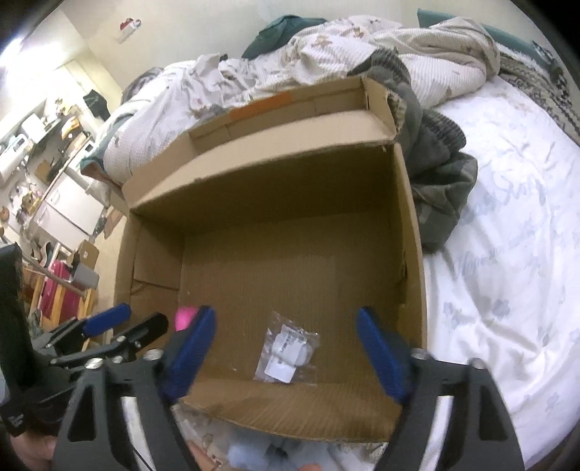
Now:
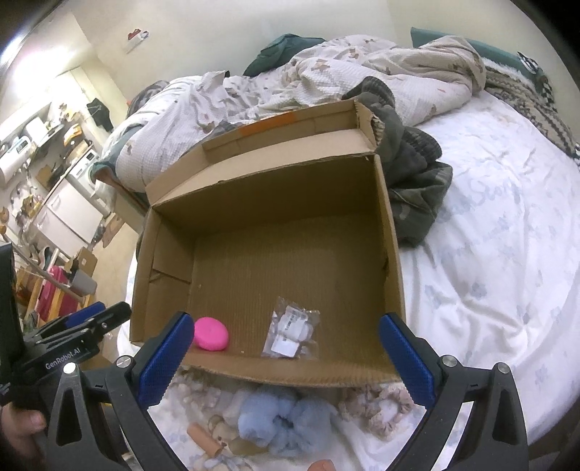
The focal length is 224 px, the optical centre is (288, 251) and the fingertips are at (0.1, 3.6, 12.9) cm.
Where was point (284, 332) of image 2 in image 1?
[279, 354]
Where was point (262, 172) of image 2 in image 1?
[253, 165]
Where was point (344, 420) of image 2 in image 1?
[343, 452]
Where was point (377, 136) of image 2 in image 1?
[396, 118]
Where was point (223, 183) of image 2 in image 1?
[206, 179]
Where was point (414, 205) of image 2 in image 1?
[436, 206]
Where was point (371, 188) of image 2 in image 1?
[387, 184]
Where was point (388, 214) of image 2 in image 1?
[410, 217]
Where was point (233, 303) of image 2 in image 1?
[224, 316]
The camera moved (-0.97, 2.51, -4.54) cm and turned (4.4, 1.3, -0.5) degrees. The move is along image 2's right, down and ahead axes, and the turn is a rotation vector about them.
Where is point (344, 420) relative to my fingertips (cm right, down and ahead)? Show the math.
In image 1: (343, 452)
Lens distortion: too large to triangulate
Estimated depth ≈ 16.8 cm
Right of the camera ≈ 5.6 cm
Down from the camera ≈ 16.7 cm
Offset = (right, down, depth) − fingertips = (5.6, 16.7, 16.8) − (0.1, 3.6, 12.9) = (5.5, 13.1, 3.9) cm
Would the fingertips close on that exact spot? no
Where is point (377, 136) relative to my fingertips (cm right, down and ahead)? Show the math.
In image 1: (396, 118)
Lens distortion: too large to triangulate
Estimated depth ≈ 17.1 cm
Right of the camera ≈ 8.0 cm
Down from the camera ≈ -10.4 cm
Offset = (right, down, depth) − fingertips = (8.0, -10.4, 17.1) − (0.1, 3.6, 12.9) = (7.9, -14.0, 4.2) cm
Would the fingertips close on that exact spot? no
